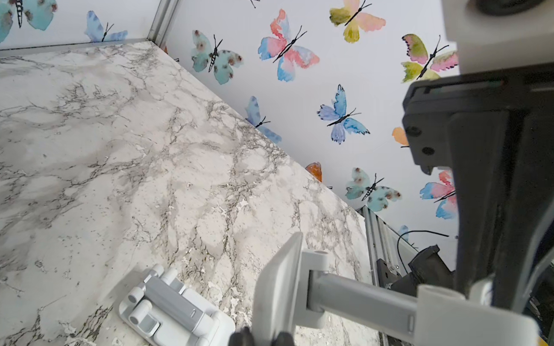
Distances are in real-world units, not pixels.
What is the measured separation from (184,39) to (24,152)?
54.9 centimetres

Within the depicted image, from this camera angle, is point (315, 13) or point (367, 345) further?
point (315, 13)

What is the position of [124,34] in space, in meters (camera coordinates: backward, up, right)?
(-0.632, 0.292, -0.347)

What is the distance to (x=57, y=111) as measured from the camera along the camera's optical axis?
1.223 feet

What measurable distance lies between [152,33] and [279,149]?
432 millimetres

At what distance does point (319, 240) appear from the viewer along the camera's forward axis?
23.28 inches

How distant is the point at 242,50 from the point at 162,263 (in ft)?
1.898

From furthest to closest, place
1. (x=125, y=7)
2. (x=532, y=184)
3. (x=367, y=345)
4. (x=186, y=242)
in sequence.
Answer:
(x=125, y=7), (x=367, y=345), (x=186, y=242), (x=532, y=184)

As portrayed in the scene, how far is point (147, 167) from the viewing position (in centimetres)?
41.0

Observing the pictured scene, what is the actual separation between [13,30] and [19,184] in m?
0.268

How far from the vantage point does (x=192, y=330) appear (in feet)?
0.911

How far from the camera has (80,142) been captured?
0.363m

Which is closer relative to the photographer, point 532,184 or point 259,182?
point 532,184

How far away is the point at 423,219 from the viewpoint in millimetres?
859

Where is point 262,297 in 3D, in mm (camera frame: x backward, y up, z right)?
(-86, -36, -5)

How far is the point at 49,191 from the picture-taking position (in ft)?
0.962

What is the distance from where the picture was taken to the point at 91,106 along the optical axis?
420mm

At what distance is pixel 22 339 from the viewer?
205 mm

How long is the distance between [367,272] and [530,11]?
1.992ft

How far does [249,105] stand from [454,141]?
705 mm

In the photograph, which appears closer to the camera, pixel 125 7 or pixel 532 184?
pixel 532 184

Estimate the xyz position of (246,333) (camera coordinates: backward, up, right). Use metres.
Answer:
(-0.086, -0.046, -0.010)

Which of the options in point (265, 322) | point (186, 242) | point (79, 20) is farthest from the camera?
point (79, 20)
